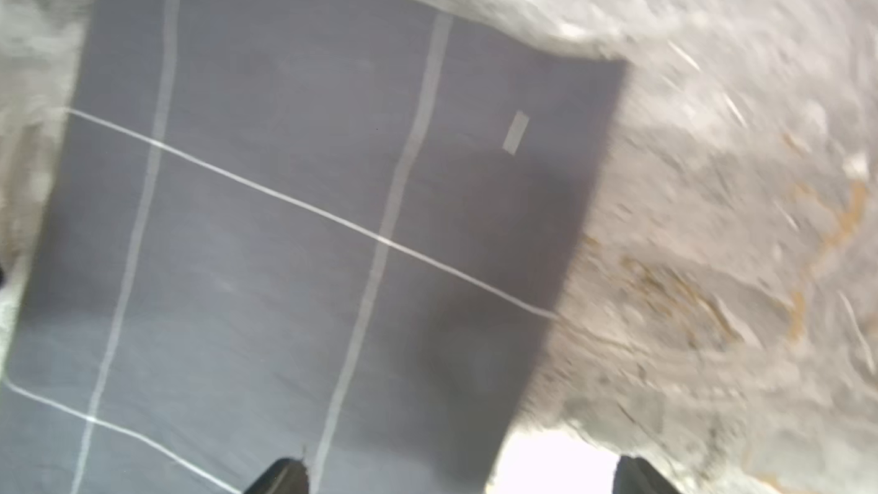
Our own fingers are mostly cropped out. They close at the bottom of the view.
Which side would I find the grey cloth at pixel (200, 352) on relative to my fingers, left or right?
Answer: left
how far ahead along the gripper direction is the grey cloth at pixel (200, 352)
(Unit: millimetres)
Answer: 58 millimetres
